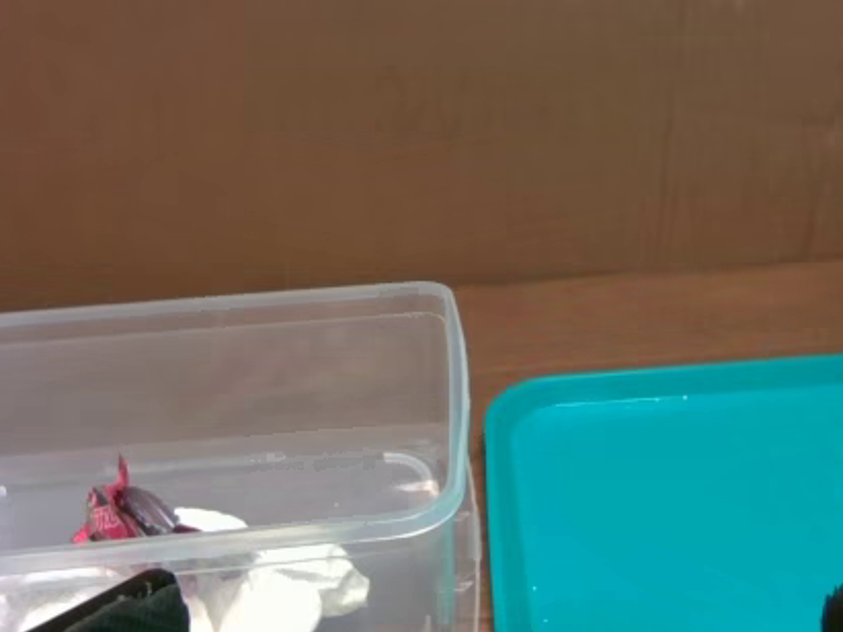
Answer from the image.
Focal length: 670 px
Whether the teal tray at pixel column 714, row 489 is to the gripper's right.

Yes.

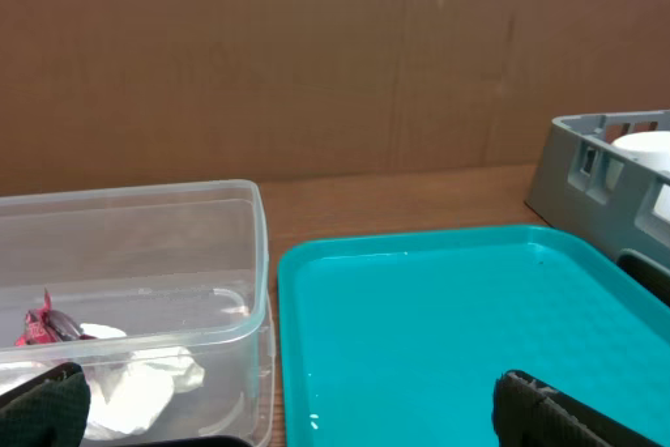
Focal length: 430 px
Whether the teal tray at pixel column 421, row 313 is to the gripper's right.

Yes.

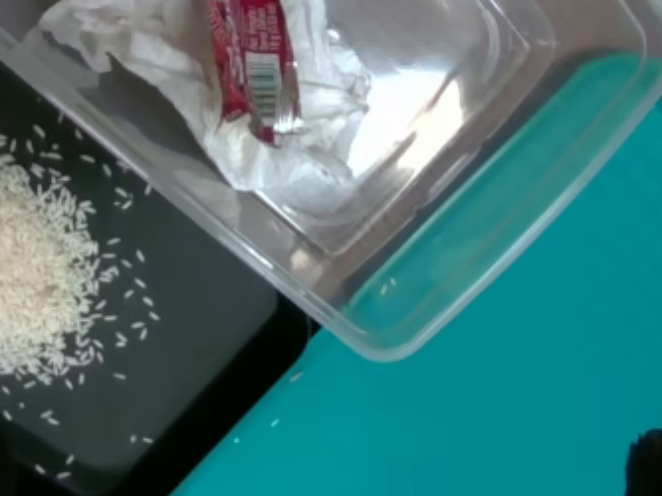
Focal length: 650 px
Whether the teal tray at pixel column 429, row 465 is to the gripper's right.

Yes.

